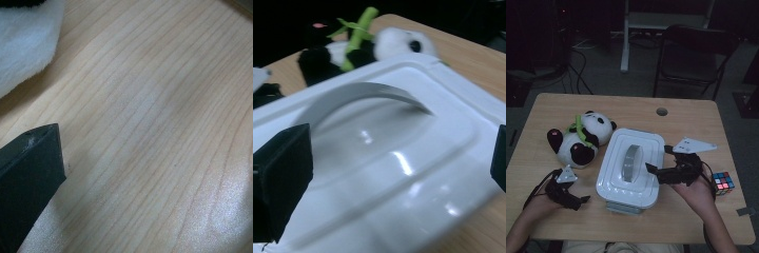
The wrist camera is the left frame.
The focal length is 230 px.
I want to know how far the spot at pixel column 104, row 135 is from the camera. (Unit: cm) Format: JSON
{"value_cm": 10.5}
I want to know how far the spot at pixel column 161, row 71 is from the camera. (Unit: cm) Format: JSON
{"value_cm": 11.7}
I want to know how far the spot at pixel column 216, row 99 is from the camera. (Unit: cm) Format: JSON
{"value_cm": 10.7}
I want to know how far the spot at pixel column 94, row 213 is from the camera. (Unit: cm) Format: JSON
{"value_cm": 9.1}
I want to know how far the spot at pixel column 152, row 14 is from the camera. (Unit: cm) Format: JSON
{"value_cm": 13.5}
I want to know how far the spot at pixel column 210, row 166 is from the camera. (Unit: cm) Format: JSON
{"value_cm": 9.4}
